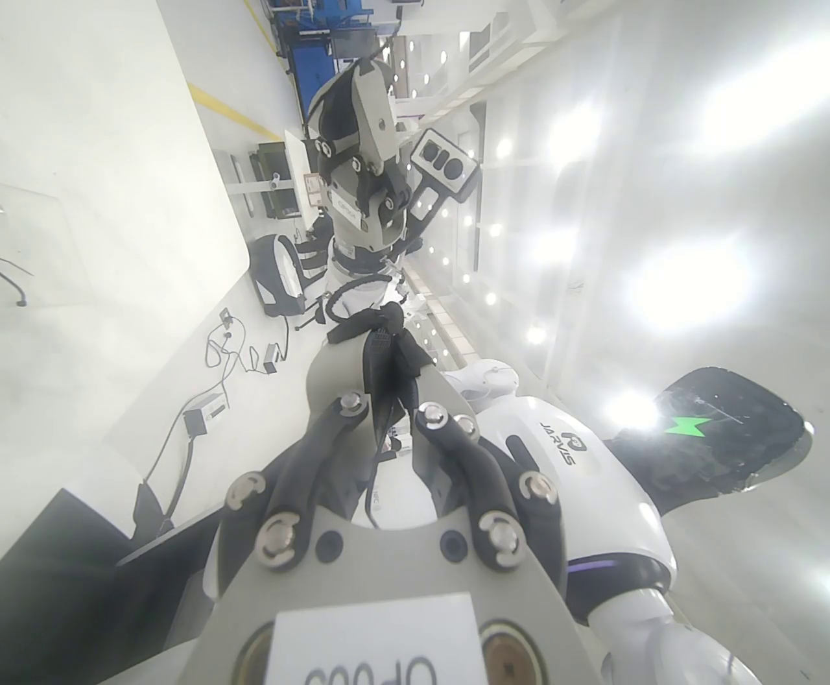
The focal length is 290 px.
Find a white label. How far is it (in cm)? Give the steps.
Location: (425, 641)
Edge pixels: (273, 638), (478, 638)
Apparent size = 478 - 273 = 205 px
True size ≈ 3.3 cm
Distance = focal length · true size / apparent size = 290 · 3.3 / 205 = 4.7 cm
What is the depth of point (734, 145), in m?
2.858
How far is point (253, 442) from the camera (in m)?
1.987
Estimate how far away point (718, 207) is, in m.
3.025
